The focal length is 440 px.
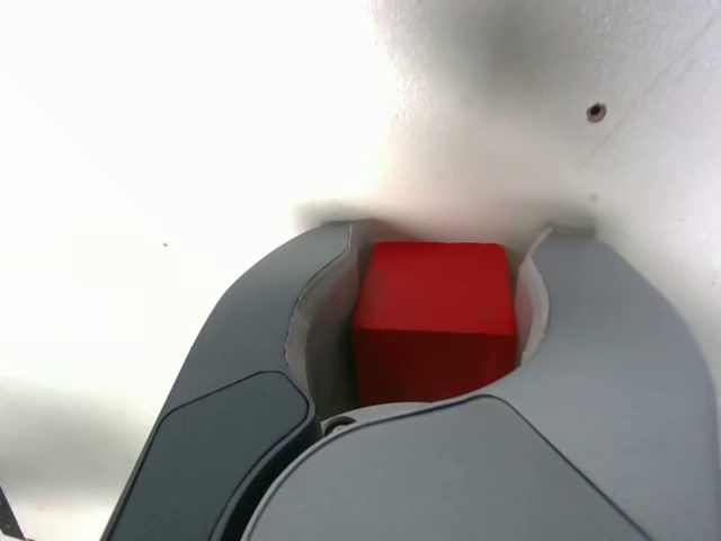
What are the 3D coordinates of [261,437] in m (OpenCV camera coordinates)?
(-0.014, 0.025, 0.066)

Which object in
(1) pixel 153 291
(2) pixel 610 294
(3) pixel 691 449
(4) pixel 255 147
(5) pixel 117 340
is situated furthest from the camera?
(5) pixel 117 340

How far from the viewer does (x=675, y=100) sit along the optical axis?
10.2 centimetres

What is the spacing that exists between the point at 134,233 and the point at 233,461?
0.117m

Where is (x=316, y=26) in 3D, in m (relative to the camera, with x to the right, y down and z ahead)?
(-0.010, -0.060, 0.107)

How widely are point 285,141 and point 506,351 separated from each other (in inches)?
3.22

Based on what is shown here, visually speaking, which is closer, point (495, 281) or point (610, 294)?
point (610, 294)

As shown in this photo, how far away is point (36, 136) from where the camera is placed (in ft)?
0.453

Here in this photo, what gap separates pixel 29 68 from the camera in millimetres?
125

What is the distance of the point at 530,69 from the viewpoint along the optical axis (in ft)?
0.340

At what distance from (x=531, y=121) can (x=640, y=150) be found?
1.12 inches

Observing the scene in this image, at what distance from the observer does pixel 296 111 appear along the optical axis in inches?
4.70

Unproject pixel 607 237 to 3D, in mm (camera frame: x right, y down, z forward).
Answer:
(72, -10, 125)

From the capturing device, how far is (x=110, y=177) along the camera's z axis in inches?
5.61

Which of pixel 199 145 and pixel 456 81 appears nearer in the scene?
pixel 456 81

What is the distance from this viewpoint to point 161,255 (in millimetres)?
158

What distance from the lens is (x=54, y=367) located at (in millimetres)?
213

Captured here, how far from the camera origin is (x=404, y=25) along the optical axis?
4.06 inches

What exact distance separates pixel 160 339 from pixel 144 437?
0.086 meters

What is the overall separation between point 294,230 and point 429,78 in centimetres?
6.2

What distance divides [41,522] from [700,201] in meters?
0.457

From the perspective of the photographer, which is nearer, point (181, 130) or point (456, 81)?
point (456, 81)

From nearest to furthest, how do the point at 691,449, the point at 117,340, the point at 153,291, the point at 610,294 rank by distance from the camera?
the point at 691,449, the point at 610,294, the point at 153,291, the point at 117,340
